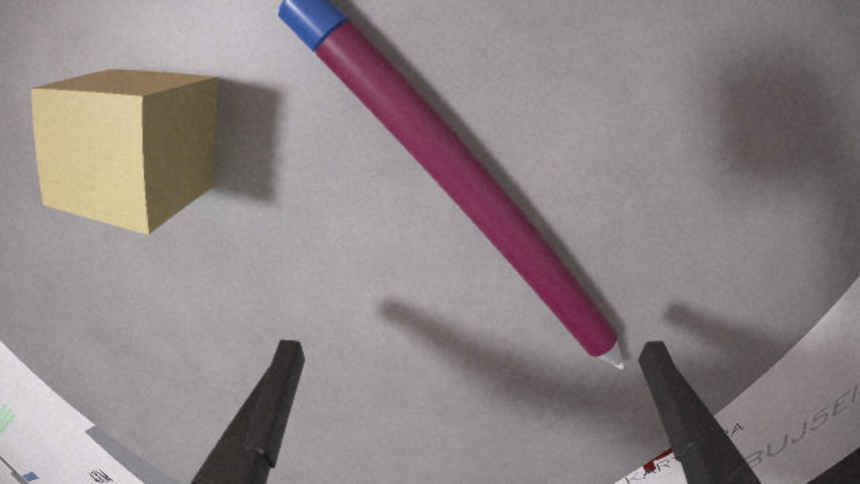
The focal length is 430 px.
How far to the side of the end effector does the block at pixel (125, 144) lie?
73mm to the left, roughly.
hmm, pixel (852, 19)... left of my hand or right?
Right, that's it.
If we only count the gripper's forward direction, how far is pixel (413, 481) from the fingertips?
16mm from the fingertips.
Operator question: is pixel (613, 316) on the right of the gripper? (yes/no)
Yes.
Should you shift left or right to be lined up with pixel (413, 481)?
Left, judging by the image.
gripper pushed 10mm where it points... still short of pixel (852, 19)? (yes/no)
Yes.
